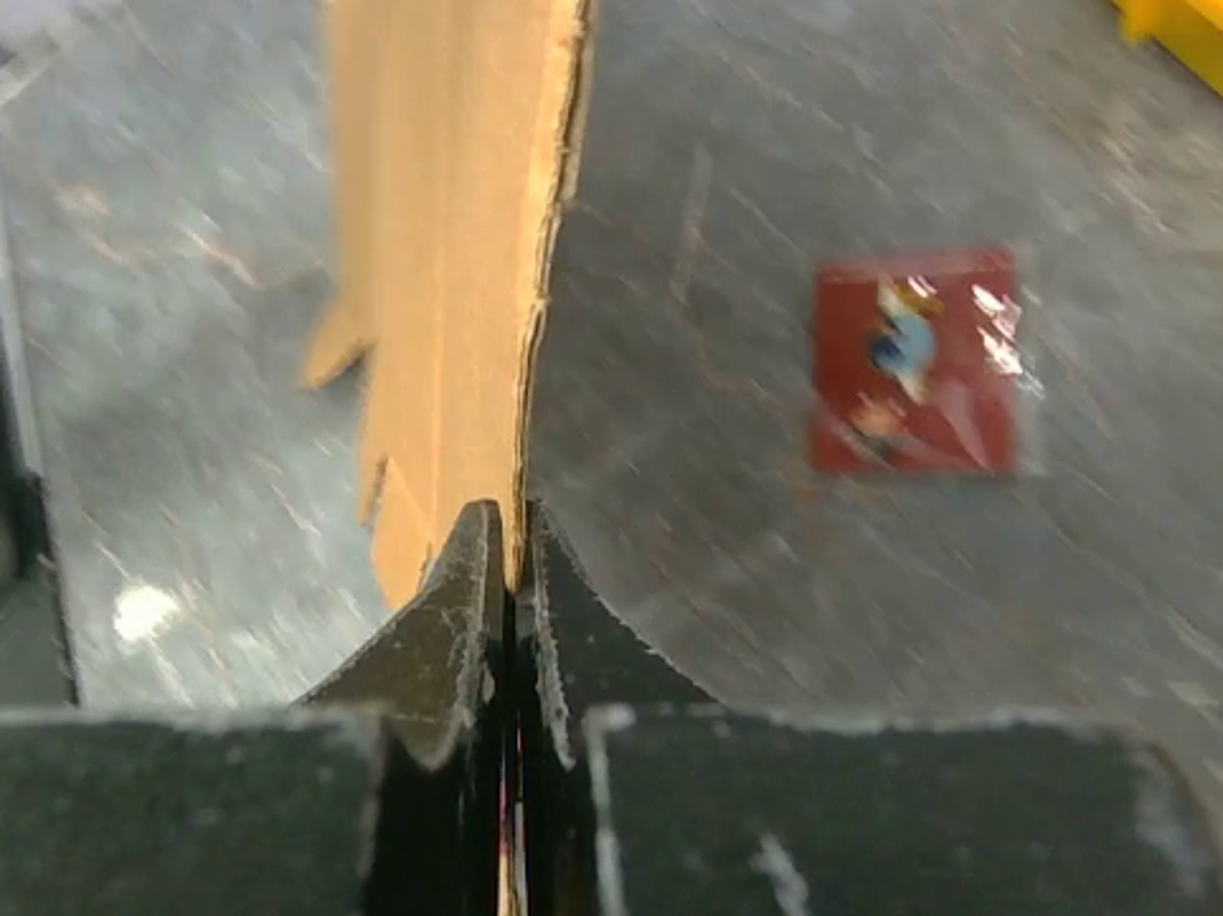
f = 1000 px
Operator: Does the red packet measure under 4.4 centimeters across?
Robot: no
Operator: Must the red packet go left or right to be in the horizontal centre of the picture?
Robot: left
